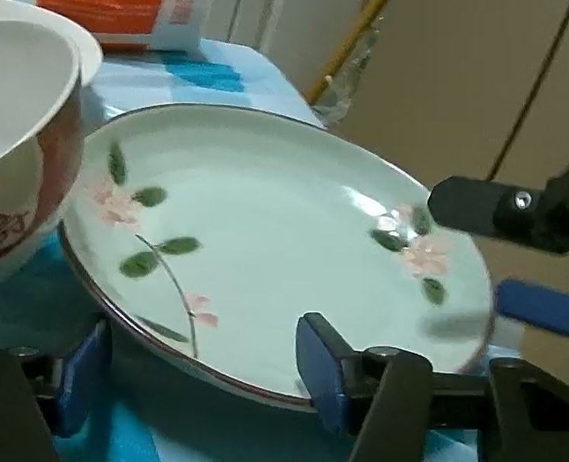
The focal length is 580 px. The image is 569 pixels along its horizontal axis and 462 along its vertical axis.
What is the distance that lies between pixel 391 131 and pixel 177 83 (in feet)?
1.84

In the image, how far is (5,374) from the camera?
8.8 cm

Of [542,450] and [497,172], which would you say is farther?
[497,172]

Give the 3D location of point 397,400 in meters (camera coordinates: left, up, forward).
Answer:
(-0.018, -0.027, 0.088)

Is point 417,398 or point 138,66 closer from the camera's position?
point 417,398

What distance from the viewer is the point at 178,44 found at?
1.101 ft

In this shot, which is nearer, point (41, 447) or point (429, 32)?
point (41, 447)

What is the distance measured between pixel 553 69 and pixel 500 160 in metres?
0.12

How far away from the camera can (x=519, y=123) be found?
586mm

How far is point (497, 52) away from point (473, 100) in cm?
6.8

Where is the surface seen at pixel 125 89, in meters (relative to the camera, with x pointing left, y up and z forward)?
(0.079, 0.071, 0.274)

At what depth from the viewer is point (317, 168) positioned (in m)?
0.23

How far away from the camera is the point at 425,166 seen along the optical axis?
0.74 meters

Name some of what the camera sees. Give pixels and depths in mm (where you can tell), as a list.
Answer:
- blue-covered table [213, 70]: 327 mm
- pale green flowered plate [267, 224]

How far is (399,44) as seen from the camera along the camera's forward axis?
0.80m

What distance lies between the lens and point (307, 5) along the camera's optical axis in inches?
46.31

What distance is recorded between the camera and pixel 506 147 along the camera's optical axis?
604 millimetres

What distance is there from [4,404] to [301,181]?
158 millimetres
